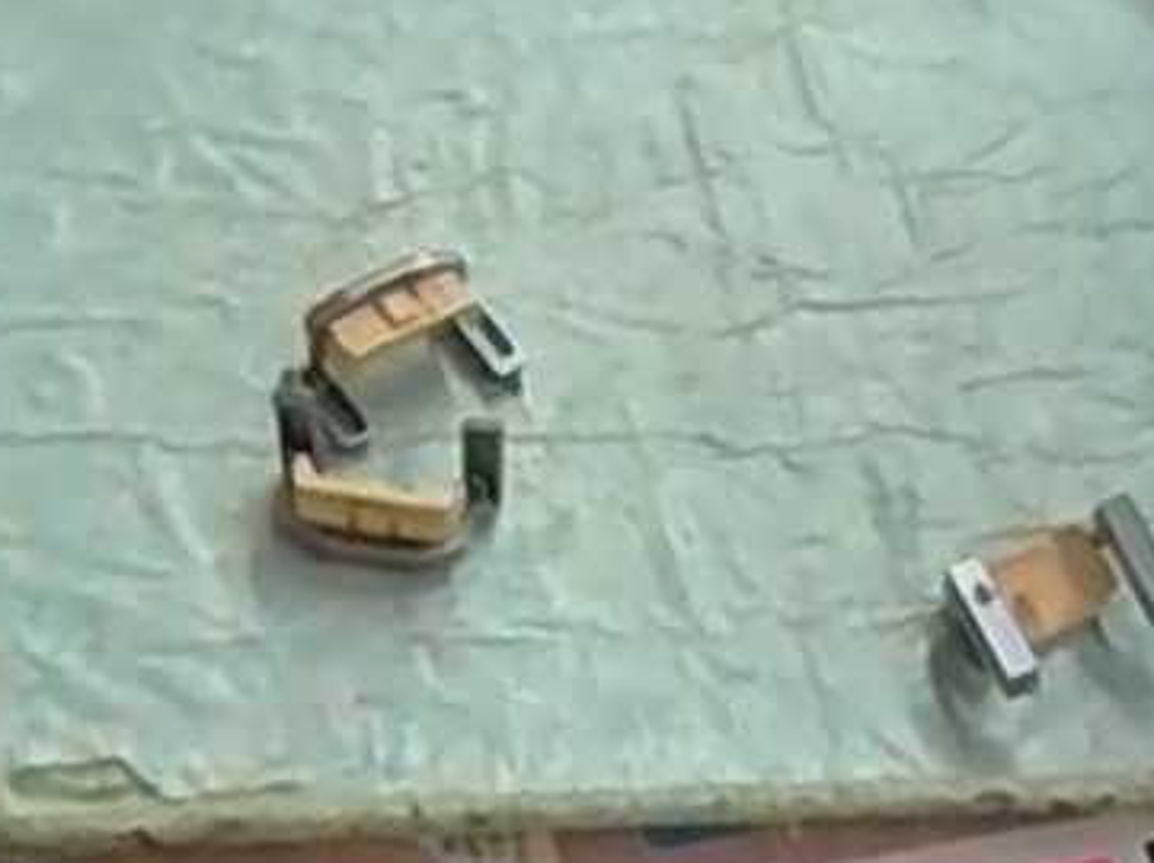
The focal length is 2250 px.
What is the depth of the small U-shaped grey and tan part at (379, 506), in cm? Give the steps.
Opposite edges: (281, 466), (503, 466)
Physical size ≈ 4.1 cm
Size in pixels = 503 - 281 = 222 px
Distance from the camera = focal length · physical size / size in pixels = 2250 · 4.1 / 222 = 41.6 cm
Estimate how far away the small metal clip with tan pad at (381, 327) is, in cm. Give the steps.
Opposite edges: (314, 425), (521, 350)
Physical size ≈ 4.3 cm
Size in pixels = √((521 - 314)² + (425 - 350)²) = 220 px
Distance from the camera = focal length · physical size / size in pixels = 2250 · 4.3 / 220 = 44.0 cm
